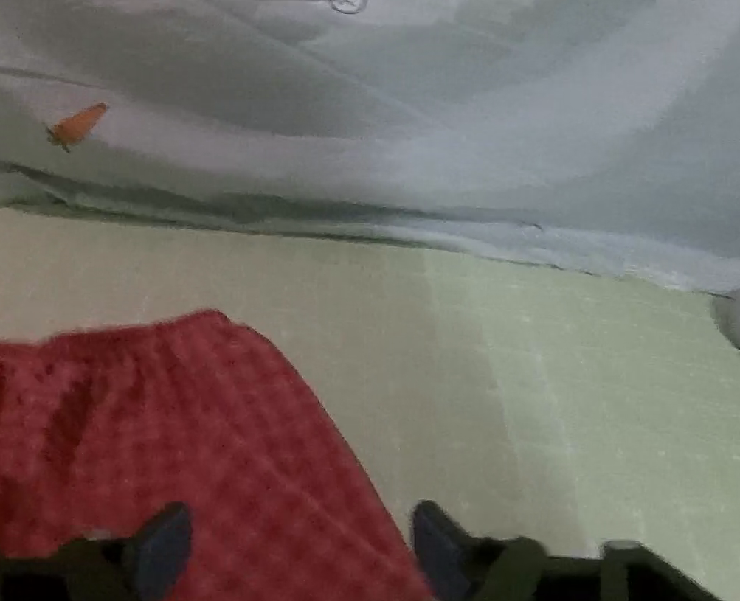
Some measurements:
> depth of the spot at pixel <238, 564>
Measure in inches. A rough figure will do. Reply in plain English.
It's roughly 9 inches from the lens.
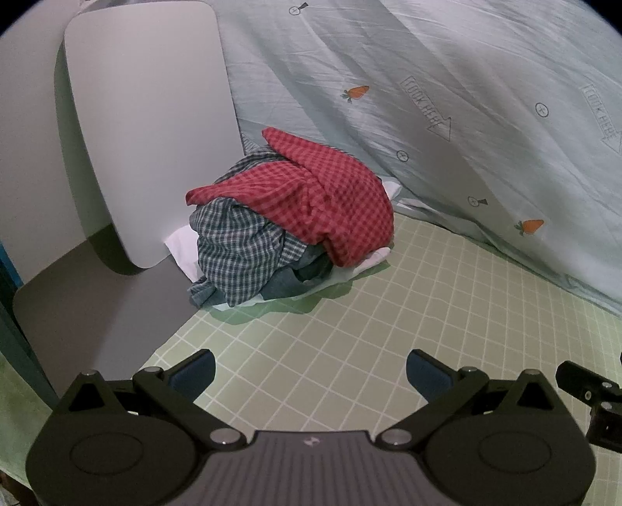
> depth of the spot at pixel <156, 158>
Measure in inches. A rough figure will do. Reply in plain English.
It's roughly 20 inches from the lens.
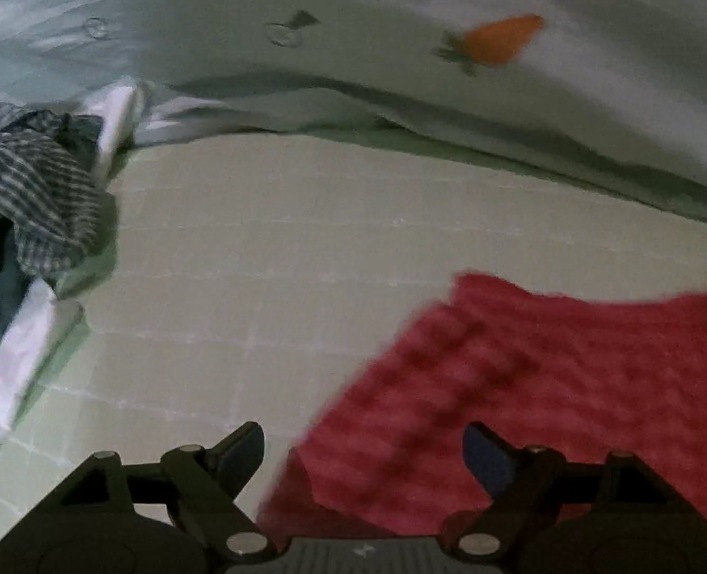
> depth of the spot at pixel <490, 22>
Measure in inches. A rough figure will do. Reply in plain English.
It's roughly 7 inches from the lens.
